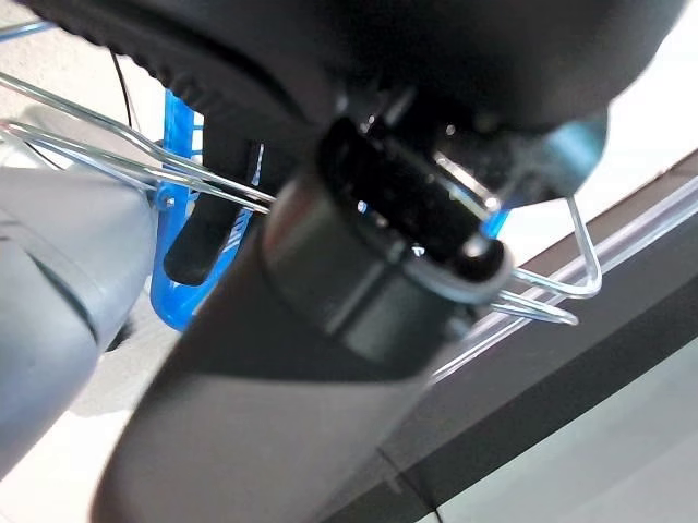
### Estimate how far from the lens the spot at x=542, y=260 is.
24.1 inches

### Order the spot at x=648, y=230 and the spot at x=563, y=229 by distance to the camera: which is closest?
the spot at x=648, y=230

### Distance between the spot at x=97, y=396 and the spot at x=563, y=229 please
36.1 inches

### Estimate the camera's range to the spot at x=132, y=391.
23.5 inches

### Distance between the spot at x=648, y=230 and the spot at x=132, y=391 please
37.0 inches

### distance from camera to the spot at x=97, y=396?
23.1 inches

